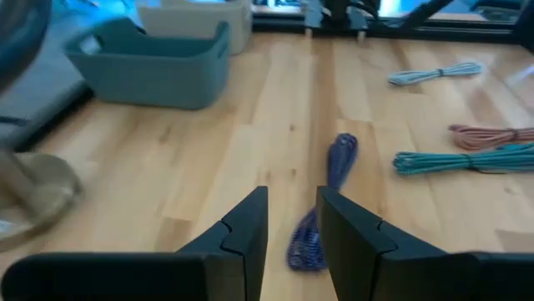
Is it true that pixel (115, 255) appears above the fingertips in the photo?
no
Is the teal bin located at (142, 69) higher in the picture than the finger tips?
yes
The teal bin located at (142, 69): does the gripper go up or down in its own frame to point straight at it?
up
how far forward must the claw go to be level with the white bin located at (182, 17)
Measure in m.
about 0.381m
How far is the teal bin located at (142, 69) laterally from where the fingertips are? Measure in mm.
left by 165mm
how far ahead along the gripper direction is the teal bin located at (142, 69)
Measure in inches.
about 9.6in
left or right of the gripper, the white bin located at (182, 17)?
left
